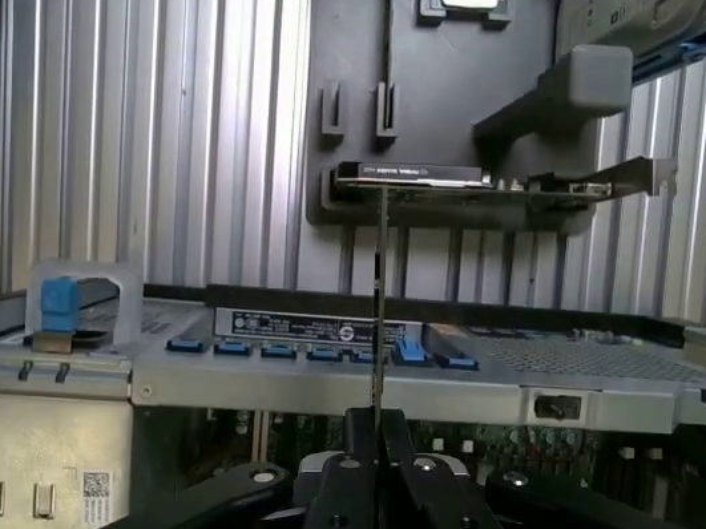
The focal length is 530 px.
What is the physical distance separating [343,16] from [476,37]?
0.309 ft

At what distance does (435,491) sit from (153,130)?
1.090 feet

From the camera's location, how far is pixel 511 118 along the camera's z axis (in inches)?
12.29

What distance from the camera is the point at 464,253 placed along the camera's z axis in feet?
1.265

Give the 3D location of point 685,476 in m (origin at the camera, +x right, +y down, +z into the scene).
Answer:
(0.230, 0.147, 0.366)

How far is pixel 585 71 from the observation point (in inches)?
9.42

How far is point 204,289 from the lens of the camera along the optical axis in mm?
362

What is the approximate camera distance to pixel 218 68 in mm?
361

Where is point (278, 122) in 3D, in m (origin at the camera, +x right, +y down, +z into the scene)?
(-0.052, -0.099, 0.366)

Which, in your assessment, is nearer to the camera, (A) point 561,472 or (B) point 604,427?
(B) point 604,427

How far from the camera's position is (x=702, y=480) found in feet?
1.150

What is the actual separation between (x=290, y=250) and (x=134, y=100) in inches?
5.88

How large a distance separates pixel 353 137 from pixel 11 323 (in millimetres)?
236

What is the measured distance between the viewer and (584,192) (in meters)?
0.307

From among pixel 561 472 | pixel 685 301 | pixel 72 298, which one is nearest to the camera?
pixel 72 298

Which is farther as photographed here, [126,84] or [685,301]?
[685,301]

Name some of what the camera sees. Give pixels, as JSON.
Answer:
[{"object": "ram", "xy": [378, 299]}]

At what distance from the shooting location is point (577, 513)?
0.089 metres
